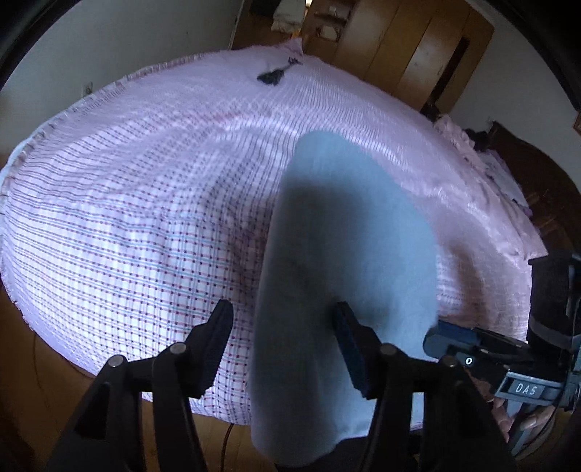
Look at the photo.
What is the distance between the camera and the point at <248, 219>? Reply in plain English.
Looking through the camera, the point at <248, 219> is about 17.7 centimeters away.
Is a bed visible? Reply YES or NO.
YES
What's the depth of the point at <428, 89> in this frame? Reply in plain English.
The point at <428, 89> is at a depth of 165.8 centimeters.
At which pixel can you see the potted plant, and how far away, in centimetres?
I don't see the potted plant anywhere in the frame.
